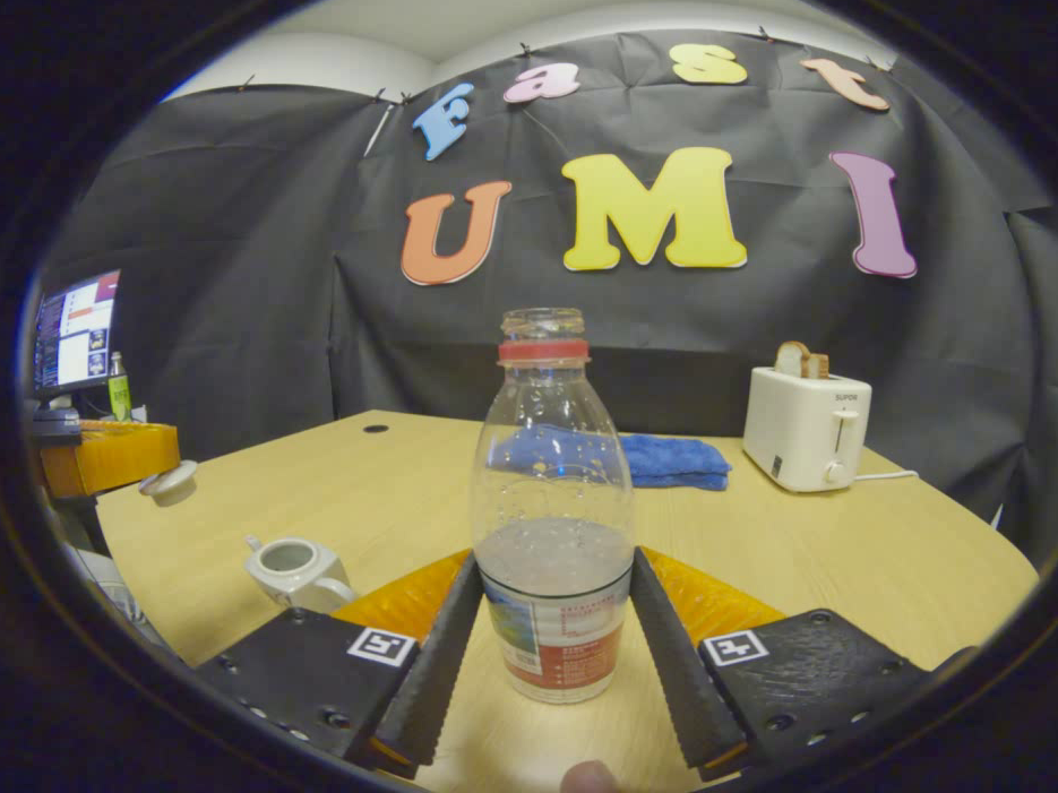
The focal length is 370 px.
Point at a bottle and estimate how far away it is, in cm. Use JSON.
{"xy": [550, 506], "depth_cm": 11.5}
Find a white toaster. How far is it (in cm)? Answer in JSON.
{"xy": [807, 421], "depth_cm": 39.5}
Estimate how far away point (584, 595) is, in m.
0.12
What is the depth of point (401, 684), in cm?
5.6
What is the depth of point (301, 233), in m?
0.74
